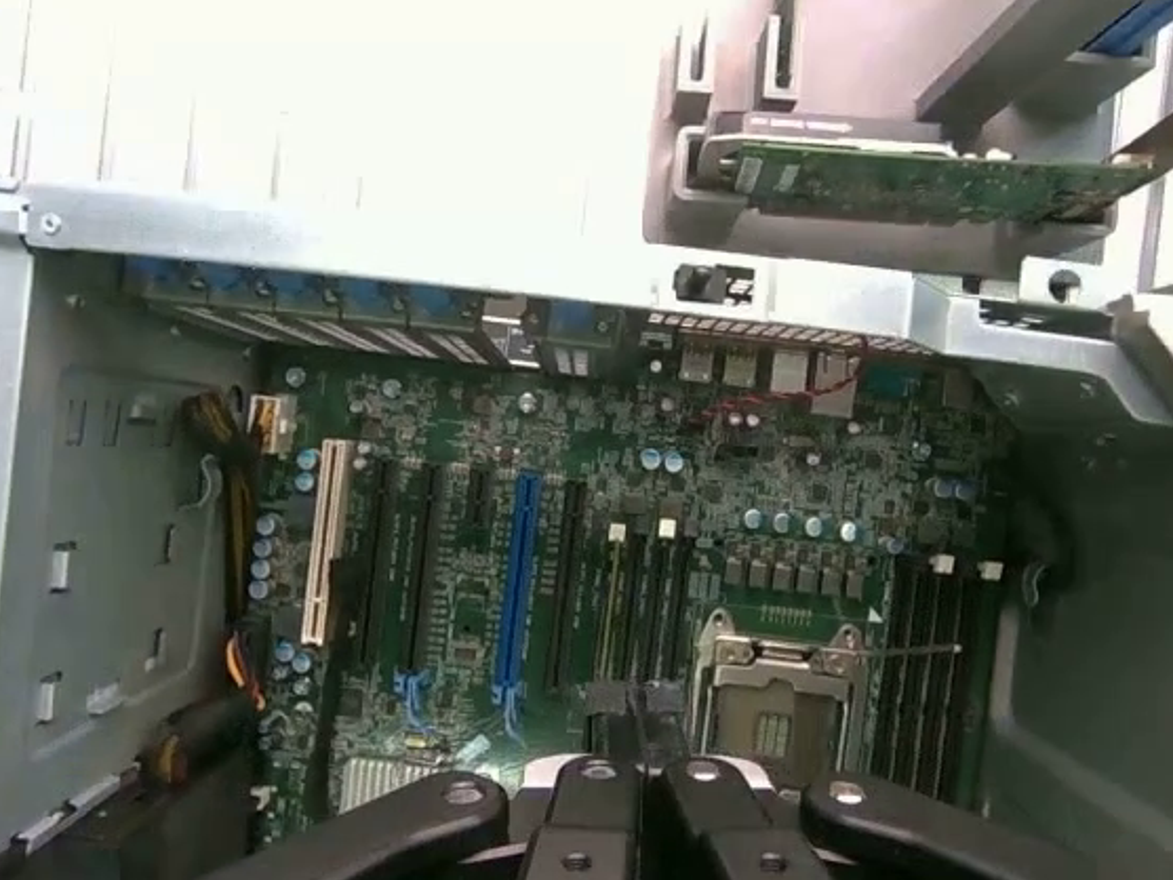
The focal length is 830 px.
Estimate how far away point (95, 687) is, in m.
0.262
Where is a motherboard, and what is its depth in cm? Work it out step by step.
Position in the image: (757, 529)
Endpoints: (249, 595), (984, 587)
Size in pixels = sqrt((984 - 249)^2 + (595 - 587)^2) = 735 px
True size: about 31.4 cm
Depth = focal length * true size / size in pixels = 830 * 31.4 / 735 = 35.5 cm
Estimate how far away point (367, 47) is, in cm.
37.2
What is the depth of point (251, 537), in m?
0.353
